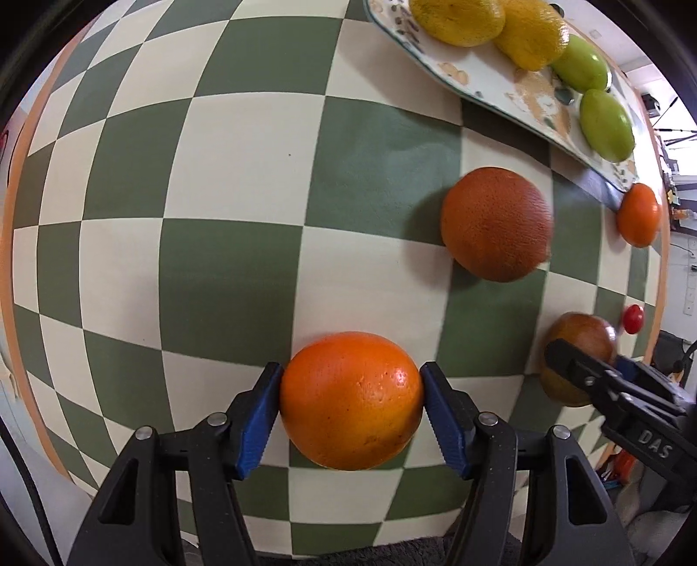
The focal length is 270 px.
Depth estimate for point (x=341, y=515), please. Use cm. 16.0 cm
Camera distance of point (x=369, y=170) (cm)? 12.4 cm
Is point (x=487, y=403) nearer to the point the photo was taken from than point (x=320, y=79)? Nope
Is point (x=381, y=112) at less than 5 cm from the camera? Nope
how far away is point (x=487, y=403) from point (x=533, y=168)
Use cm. 16.5 cm
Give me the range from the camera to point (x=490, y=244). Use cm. 10.3 cm
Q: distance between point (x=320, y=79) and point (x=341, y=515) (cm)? 30.1 cm
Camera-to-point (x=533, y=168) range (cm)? 13.4 cm
